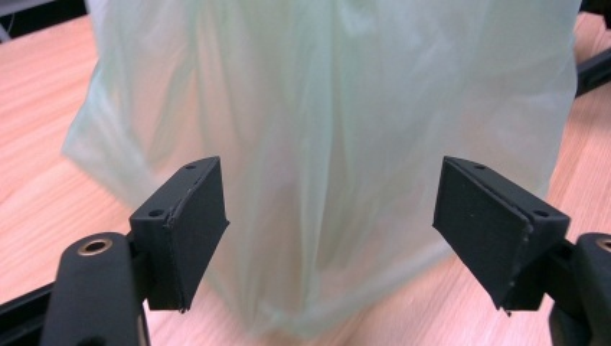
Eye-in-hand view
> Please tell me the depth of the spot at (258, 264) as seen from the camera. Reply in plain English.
6.5 inches.
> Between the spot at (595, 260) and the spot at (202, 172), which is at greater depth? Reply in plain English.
The spot at (202, 172), it's more distant.
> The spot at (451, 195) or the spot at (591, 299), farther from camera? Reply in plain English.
I think the spot at (451, 195).
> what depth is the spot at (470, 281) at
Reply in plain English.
I'd say 6.2 inches.
